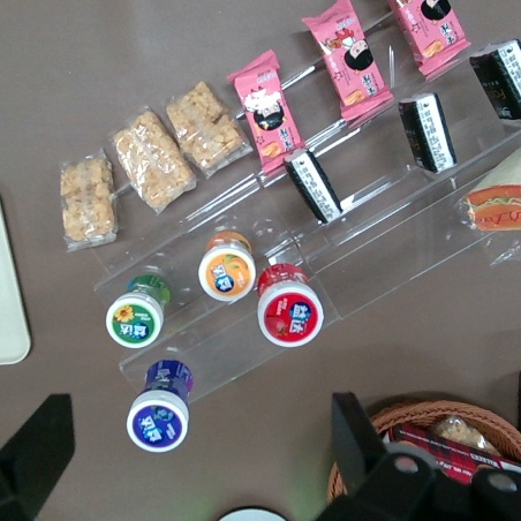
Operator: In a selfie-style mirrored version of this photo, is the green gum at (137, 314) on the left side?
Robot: no
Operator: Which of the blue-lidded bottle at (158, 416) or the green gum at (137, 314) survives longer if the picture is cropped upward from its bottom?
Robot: the green gum
